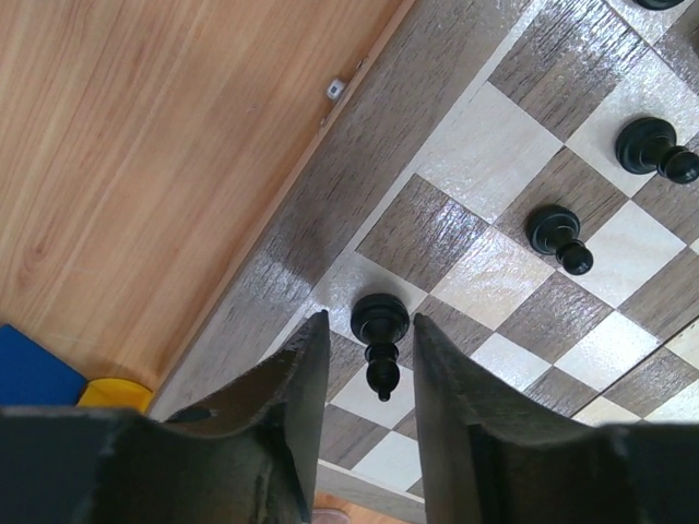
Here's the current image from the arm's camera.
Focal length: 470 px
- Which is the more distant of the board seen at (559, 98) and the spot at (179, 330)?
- The spot at (179, 330)
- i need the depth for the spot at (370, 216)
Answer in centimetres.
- 14.1 centimetres
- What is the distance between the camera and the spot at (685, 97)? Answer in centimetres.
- 12.3 centimetres
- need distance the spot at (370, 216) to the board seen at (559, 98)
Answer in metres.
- 0.061 metres
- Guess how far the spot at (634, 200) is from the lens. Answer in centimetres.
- 13.8 centimetres
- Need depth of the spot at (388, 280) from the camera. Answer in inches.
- 6.0 inches
